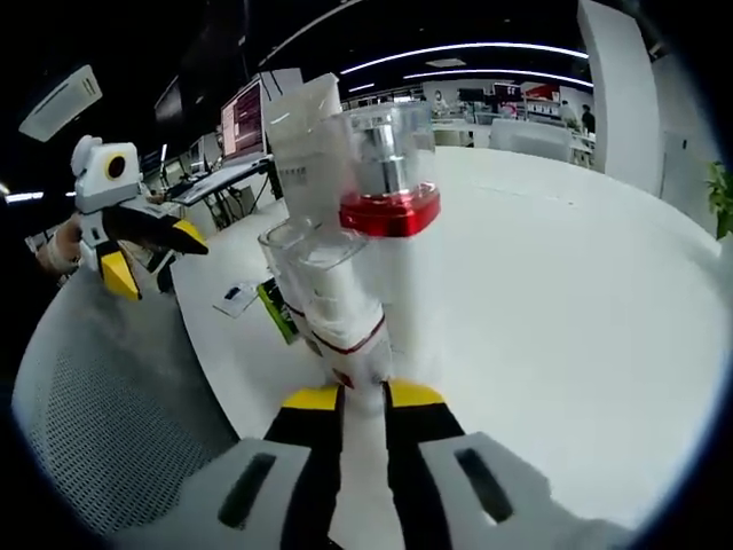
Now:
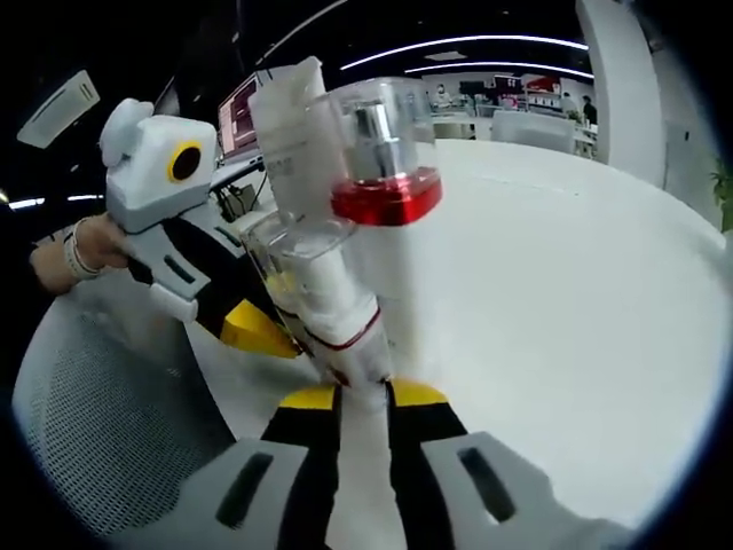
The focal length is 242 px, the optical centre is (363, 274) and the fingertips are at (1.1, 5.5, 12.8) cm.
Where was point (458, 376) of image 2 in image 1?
[456, 375]
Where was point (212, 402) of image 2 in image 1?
[214, 400]
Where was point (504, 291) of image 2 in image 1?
[500, 296]
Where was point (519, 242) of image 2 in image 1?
[515, 250]
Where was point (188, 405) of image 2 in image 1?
[189, 402]
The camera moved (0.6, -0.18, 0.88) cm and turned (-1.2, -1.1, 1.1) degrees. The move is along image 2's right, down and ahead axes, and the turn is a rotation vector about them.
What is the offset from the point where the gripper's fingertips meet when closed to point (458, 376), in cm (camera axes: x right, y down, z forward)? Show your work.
Match in image 1: (456, 375)
Lens distortion: too large to triangulate
Depth by eye ~ 14.4 cm
Right of the camera ~ 6.4 cm
Down from the camera ~ 6.9 cm
From the fingertips = (right, down, depth) - fingertips = (6.4, 6.9, 14.4) - (1.1, 5.5, 12.8) = (5.3, 1.4, 1.6) cm
Would the fingertips close on that exact spot? no
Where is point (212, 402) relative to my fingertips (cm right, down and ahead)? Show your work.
Match in image 1: (214, 400)
Lens distortion: too large to triangulate
Depth by eye ~ 16.3 cm
Right of the camera ~ -13.6 cm
Down from the camera ~ 11.6 cm
From the fingertips = (right, down, depth) - fingertips = (-13.6, 11.6, 16.3) - (1.1, 5.5, 12.8) = (-14.7, 6.1, 3.5) cm
Would the fingertips close on that exact spot? no
